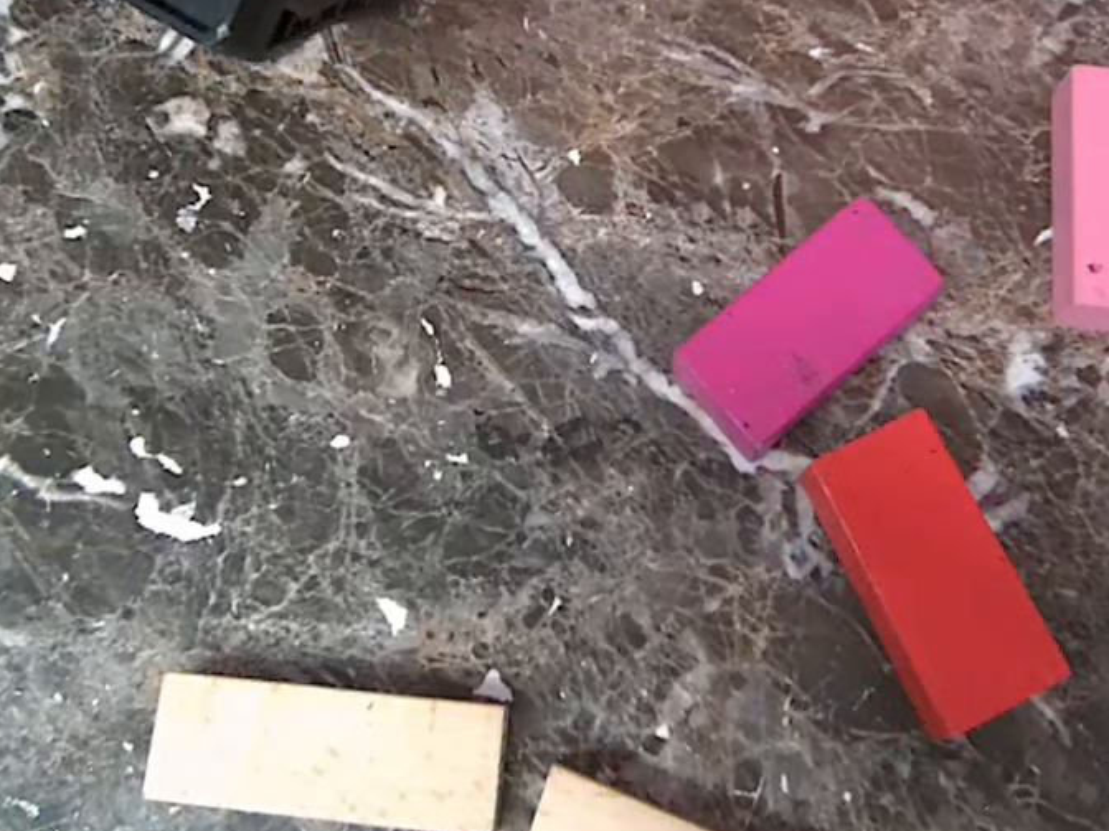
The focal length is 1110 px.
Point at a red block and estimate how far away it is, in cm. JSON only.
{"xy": [954, 614], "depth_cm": 23.8}
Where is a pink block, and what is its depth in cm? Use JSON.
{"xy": [822, 312], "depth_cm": 26.1}
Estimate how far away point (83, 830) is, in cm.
24.7
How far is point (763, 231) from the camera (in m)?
0.283
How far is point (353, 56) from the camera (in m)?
0.305
